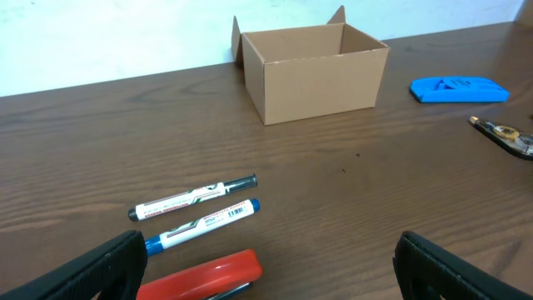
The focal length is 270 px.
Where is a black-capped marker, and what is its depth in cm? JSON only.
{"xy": [193, 197], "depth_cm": 29.3}
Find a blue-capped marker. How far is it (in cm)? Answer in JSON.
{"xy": [202, 225], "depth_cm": 26.5}
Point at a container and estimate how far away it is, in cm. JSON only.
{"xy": [316, 71], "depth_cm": 37.0}
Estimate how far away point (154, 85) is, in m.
0.519
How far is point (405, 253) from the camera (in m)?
0.089
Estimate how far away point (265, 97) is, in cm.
37.7
